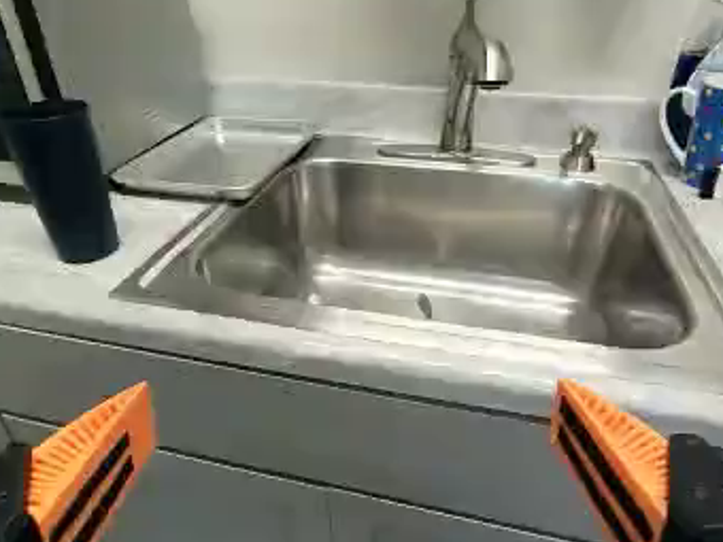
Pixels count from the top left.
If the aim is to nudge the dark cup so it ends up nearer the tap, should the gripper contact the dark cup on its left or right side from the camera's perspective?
Left.

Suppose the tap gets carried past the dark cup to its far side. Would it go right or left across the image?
Left.

